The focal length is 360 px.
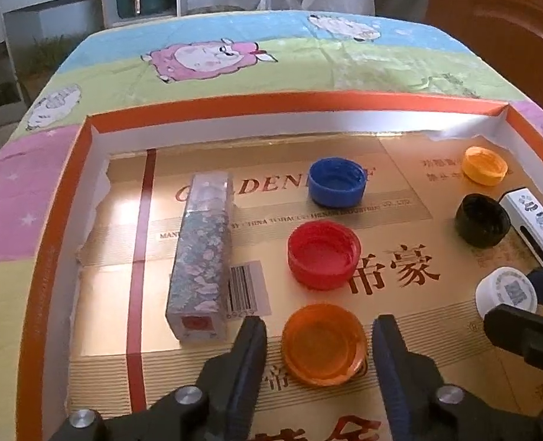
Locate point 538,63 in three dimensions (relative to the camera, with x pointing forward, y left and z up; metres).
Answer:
(0.515, -0.505, 0.318)

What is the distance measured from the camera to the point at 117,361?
0.412 ft

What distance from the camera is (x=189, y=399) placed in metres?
0.08

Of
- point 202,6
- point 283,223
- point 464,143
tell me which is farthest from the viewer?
point 202,6

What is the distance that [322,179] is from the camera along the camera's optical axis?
186 millimetres

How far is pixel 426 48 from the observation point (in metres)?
0.40

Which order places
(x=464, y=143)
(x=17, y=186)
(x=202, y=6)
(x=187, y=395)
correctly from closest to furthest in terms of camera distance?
1. (x=187, y=395)
2. (x=17, y=186)
3. (x=464, y=143)
4. (x=202, y=6)

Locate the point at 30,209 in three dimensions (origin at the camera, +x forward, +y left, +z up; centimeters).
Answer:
(18.5, 14.7, 0.8)

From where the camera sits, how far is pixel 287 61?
0.32m

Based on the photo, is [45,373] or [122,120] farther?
[122,120]

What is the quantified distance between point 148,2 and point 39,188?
4.893ft

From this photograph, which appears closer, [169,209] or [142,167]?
[169,209]

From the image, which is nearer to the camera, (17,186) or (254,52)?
(17,186)

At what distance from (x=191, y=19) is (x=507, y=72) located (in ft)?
2.08

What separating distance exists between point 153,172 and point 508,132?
0.25m

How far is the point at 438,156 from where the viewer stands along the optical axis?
0.724 feet

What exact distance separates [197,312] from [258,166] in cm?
10.9

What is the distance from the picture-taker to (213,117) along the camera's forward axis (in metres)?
0.21

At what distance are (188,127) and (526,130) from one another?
0.24 metres

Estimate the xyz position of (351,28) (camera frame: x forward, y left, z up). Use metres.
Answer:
(0.420, -0.097, 0.254)

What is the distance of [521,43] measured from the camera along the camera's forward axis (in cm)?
54.5

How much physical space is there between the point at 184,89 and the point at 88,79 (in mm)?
116

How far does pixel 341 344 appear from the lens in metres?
0.12
